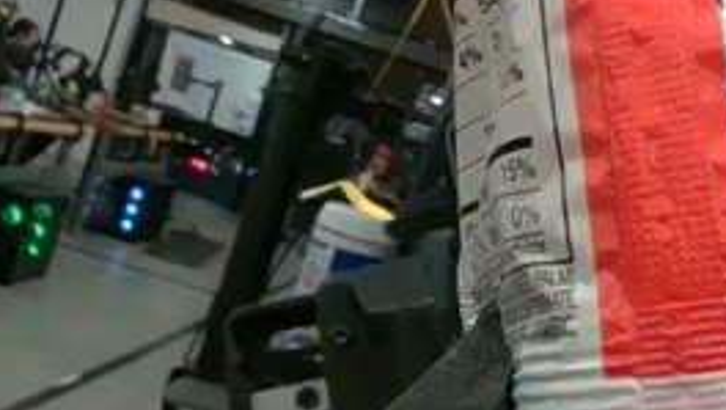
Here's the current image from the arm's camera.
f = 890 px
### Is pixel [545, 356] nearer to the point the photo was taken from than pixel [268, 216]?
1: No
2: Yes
2

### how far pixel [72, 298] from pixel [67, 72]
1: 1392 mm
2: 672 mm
1

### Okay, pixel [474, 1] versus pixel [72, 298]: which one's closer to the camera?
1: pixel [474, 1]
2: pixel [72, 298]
1

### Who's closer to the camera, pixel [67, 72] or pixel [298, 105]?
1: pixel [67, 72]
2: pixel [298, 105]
2

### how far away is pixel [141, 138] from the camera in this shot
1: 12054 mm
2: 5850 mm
2

